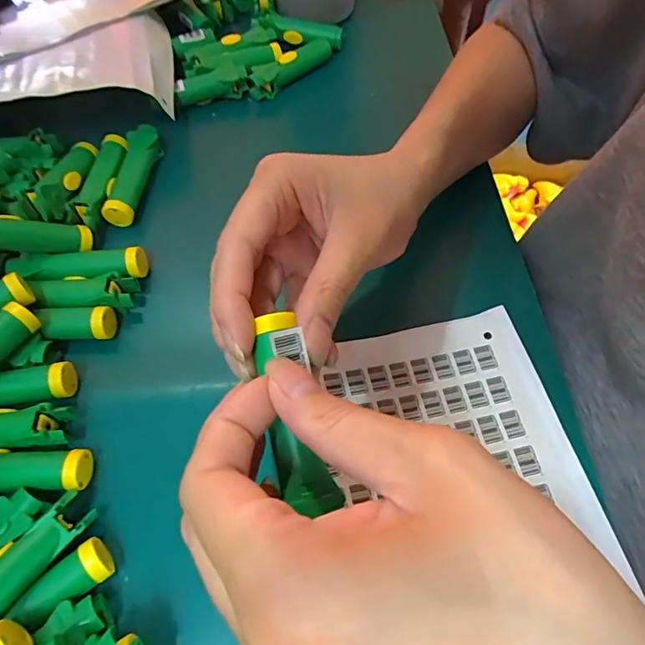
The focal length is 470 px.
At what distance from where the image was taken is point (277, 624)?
0.090 metres

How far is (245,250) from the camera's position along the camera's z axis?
178 millimetres

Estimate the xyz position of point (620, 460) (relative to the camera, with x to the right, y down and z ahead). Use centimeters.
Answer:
(15.8, 7.3, 24.8)

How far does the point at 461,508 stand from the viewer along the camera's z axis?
0.104 meters

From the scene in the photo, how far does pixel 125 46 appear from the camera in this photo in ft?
1.156

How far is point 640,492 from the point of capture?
9.17 inches

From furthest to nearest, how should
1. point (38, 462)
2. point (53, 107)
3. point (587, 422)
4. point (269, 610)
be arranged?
1. point (53, 107)
2. point (587, 422)
3. point (38, 462)
4. point (269, 610)

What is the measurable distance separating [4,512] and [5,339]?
0.087 meters

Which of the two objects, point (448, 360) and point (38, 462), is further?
point (448, 360)

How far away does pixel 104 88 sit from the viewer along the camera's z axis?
308mm

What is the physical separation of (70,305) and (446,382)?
225 millimetres

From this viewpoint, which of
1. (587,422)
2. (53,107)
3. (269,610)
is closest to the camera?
(269,610)

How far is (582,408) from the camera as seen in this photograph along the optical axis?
0.906 feet

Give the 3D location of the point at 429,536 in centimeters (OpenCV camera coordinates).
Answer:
(2.3, 4.6, 10.0)

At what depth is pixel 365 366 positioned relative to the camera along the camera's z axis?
267 mm

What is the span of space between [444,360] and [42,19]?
1.538ft

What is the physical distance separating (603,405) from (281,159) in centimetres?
21.9

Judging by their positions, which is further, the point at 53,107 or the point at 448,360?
the point at 53,107

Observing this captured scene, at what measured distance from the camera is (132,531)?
0.238 meters

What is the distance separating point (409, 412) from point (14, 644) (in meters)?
0.199

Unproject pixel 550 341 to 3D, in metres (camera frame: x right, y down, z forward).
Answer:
(0.147, 0.012, 0.303)

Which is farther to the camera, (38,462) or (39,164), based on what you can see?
(39,164)

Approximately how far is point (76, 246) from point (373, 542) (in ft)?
0.921
